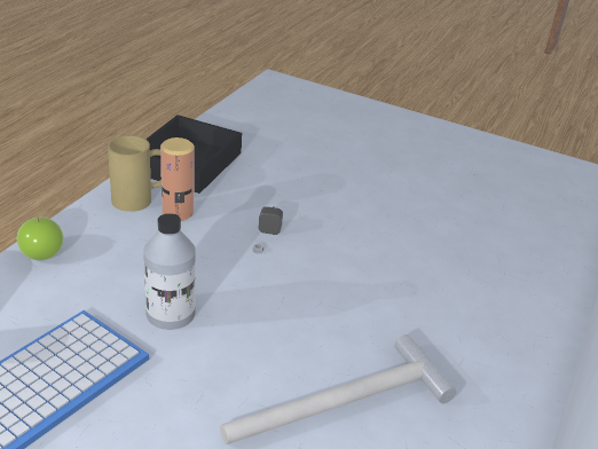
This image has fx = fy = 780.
true distance the point at x=299, y=401 to the can at x=178, y=178 ... 456 millimeters
greater camera distance (the point at x=463, y=133, the keyboard at x=28, y=396) ... the point at x=463, y=133
farther from viewpoint the can at x=178, y=178 vs the hammer at x=346, y=394 ... the can
estimated 3D distance, the hammer at x=346, y=394 to the plug at x=270, y=220 ... 385 millimeters
the plug at x=270, y=220 depth (from camera) ... 1289 millimeters
the point at x=93, y=381 distance from the point at x=370, y=300 ... 426 millimeters
depth gap the point at x=504, y=340 vs the point at x=299, y=401 ... 162 millimeters
